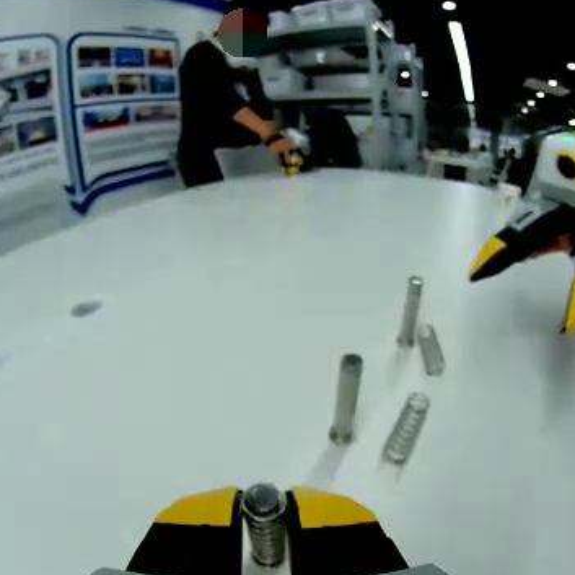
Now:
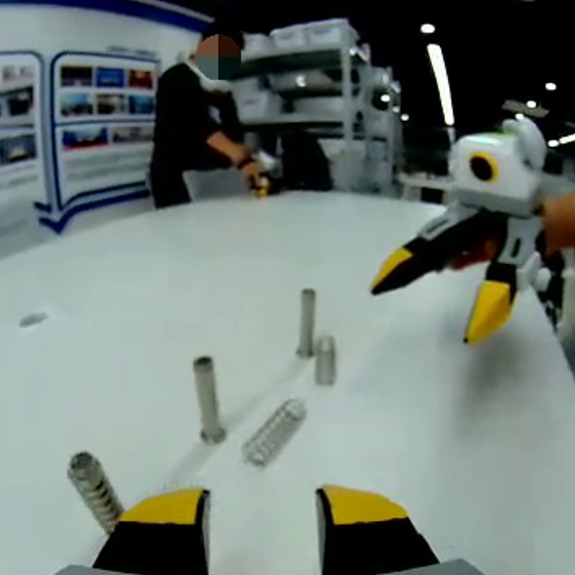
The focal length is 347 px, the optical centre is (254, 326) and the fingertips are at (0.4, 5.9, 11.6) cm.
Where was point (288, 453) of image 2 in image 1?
[421, 449]
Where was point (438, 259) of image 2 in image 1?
[525, 250]
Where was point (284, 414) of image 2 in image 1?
[411, 409]
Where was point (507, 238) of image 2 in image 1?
out of view
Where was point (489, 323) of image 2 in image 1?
out of view
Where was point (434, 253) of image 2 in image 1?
[522, 244]
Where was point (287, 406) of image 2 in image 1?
[412, 400]
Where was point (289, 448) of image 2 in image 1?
[417, 445]
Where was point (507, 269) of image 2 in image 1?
out of view
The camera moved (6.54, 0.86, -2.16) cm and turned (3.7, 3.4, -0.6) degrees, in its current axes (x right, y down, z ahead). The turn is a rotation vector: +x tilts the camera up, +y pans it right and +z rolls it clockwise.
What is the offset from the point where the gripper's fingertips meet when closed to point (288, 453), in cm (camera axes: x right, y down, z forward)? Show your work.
Match in image 1: (421, 449)
Lens distortion: too large to triangulate
Depth by eye ≈ 20.2 cm
Right of the camera ≈ 2.0 cm
Down from the camera ≈ 7.8 cm
Offset = (right, down, depth) − fingertips = (2.0, 7.8, 20.2) − (0.4, 5.9, 11.6) = (1.6, 1.9, 8.6) cm
Is that point where the fingertips would close? no
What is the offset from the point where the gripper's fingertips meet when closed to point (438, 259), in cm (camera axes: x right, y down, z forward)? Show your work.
Match in image 1: (525, 250)
Lens distortion: too large to triangulate
Depth by eye ≈ 26.5 cm
Right of the camera ≈ 15.9 cm
Down from the camera ≈ -5.8 cm
Offset = (right, down, depth) − fingertips = (15.9, -5.8, 26.5) − (0.4, 5.9, 11.6) = (15.5, -11.7, 14.9) cm
Is that point where the fingertips would close? no
